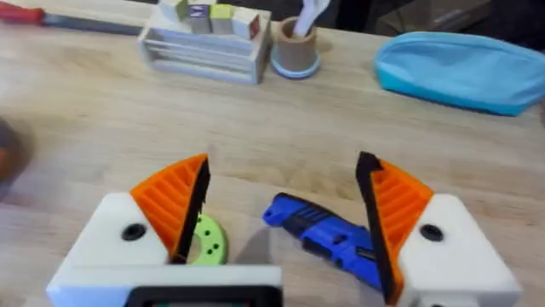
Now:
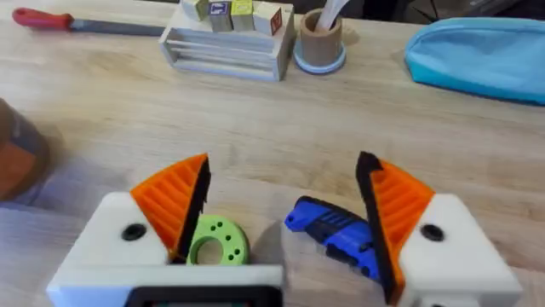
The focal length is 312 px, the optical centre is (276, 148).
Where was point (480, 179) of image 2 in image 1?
[440, 178]
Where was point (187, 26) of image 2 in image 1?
[166, 26]
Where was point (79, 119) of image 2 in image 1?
[52, 116]
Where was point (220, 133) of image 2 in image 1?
[199, 132]
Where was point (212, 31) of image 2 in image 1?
[191, 32]
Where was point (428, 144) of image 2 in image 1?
[395, 146]
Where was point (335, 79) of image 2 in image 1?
[311, 84]
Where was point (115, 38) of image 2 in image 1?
[91, 35]
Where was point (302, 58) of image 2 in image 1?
[279, 63]
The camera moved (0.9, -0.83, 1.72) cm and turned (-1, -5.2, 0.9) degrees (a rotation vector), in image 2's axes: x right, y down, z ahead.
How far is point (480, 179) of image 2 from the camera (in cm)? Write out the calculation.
Match in image 1: (440, 178)
Lens distortion: small
Corrected for the turn = (440, 178) rotated by (1, 5.2, -0.9) degrees = (478, 171)
Parallax in y = 171 - 179 = -8 px, too small to triangulate
Depth ~ 38.1 cm
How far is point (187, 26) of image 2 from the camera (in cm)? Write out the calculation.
Match in image 1: (166, 26)
Lens distortion: small
Corrected for the turn = (166, 26) rotated by (1, 5.2, -0.9) degrees = (194, 25)
Parallax in x = 194 - 187 = 7 px, too small to triangulate
Depth ~ 46.9 cm
